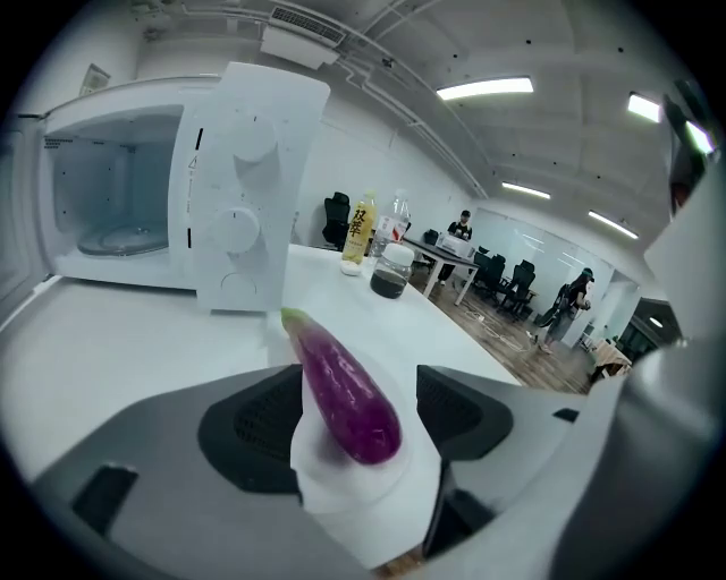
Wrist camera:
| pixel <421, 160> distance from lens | 3.0m |
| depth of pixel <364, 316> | 0.3m |
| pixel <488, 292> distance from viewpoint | 3.9m |
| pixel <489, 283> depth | 3.6m |
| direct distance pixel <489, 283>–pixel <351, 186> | 3.8m |
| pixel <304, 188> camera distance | 2.3m |
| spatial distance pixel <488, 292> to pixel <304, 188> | 4.7m |
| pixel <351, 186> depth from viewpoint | 2.6m |
